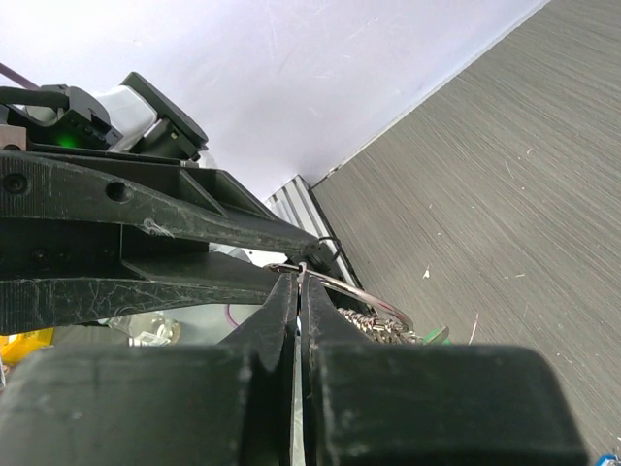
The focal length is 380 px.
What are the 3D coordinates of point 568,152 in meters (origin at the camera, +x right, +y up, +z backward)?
(0.380, 0.122, -0.546)

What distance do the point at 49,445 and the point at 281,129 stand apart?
79.3 cm

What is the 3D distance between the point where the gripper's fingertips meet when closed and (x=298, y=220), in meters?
0.659

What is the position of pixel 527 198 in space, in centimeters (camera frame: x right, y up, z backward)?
(32.3, 5.7, -55.0)

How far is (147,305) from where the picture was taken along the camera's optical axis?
157mm

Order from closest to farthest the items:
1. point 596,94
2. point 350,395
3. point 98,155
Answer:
point 350,395 < point 98,155 < point 596,94

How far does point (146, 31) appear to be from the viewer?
598 millimetres

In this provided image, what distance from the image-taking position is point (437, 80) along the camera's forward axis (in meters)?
0.782

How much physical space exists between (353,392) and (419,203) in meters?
0.654

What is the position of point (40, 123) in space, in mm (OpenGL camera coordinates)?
(-175, 75, -248)

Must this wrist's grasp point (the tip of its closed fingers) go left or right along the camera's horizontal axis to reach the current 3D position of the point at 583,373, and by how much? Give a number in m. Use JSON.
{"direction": "right", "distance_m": 0.315}

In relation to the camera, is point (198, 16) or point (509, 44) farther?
point (509, 44)

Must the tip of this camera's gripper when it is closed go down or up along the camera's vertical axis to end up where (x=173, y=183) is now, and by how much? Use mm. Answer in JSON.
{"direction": "up", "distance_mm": 43}

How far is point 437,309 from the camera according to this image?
1.811 feet

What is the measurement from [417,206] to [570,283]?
25.5 centimetres

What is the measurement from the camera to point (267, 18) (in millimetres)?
634

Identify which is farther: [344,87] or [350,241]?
[344,87]

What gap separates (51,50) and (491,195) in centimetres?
71.3

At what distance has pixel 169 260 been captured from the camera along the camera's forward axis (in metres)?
0.178

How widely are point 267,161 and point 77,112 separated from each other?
58.4 cm

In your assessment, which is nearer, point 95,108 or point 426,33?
point 95,108

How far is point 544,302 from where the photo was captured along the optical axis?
47.7 cm

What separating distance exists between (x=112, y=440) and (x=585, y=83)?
2.472 feet

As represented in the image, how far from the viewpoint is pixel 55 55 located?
0.586 metres

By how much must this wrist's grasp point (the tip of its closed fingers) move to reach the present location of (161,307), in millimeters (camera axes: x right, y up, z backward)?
(-57, -11, -8)

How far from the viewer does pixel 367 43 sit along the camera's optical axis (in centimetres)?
70.9

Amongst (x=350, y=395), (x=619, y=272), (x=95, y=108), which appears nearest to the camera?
(x=350, y=395)
